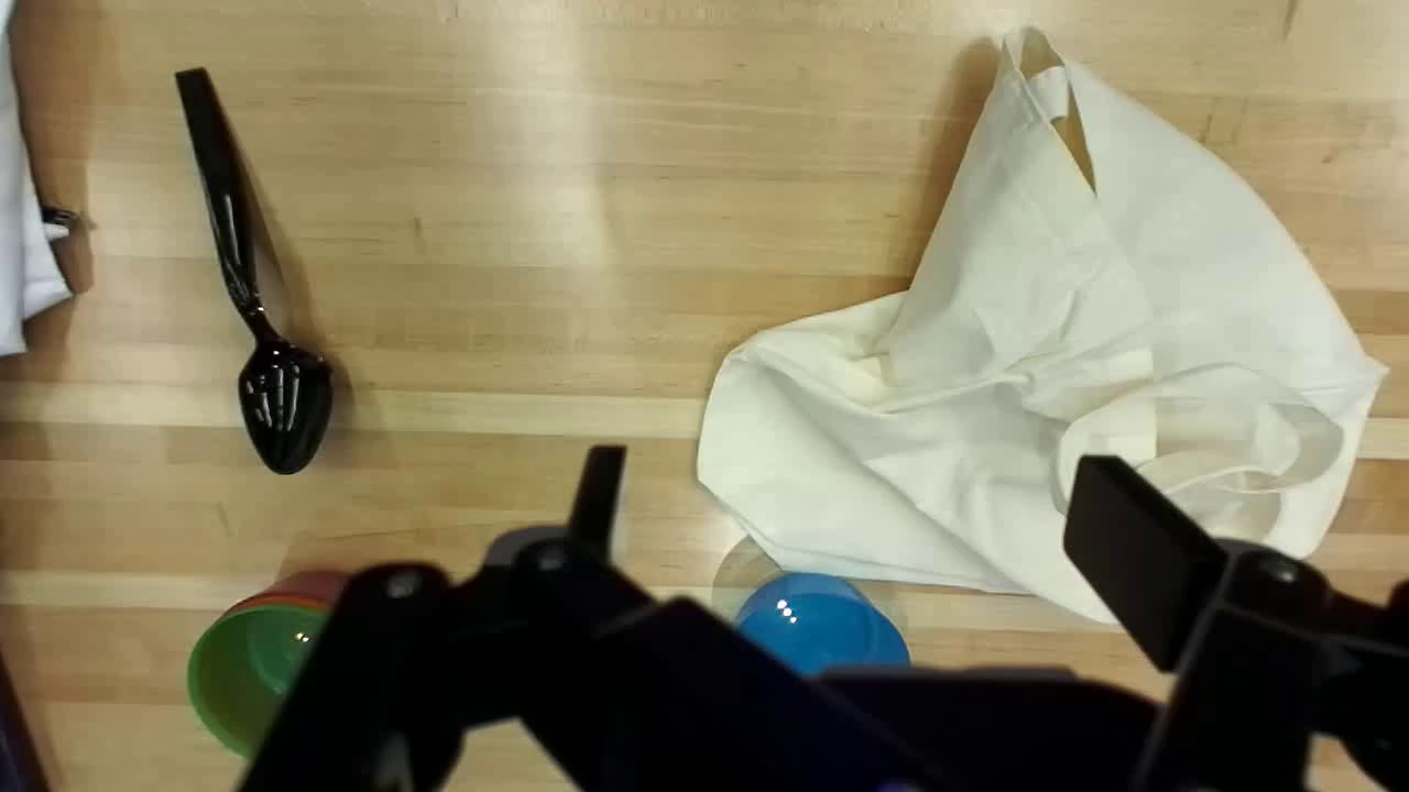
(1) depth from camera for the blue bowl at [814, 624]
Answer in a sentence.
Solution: Measured from the camera, the blue bowl at [814, 624] is 517mm away.
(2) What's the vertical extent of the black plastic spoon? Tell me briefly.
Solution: As it sits, the black plastic spoon is 38mm tall.
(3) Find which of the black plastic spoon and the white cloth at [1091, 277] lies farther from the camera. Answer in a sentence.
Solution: Of the two, the black plastic spoon and the white cloth at [1091, 277], the farther is the black plastic spoon.
